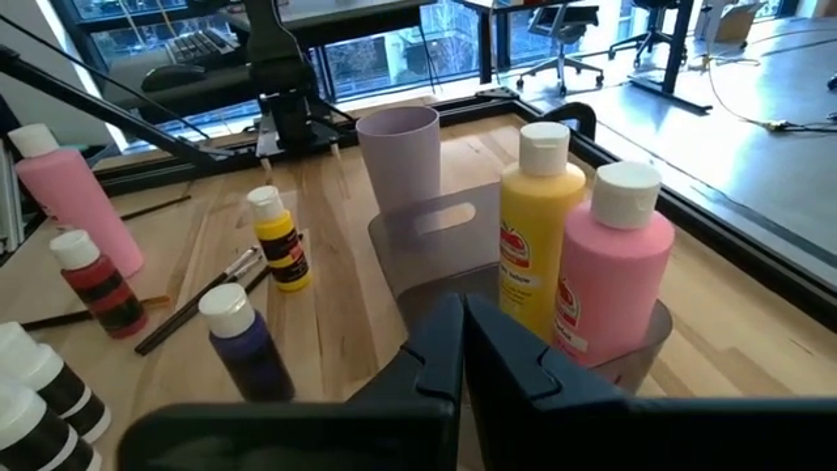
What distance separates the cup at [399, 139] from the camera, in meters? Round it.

Estimated at 0.36 m.

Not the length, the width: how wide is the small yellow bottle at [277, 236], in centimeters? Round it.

The small yellow bottle at [277, 236]: about 3 cm.

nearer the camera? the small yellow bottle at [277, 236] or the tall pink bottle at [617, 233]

The tall pink bottle, I think.

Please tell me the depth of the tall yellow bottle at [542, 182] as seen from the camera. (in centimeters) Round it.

It's roughly 24 cm from the lens.

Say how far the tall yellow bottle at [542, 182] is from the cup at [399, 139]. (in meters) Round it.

I'd say 0.16 m.

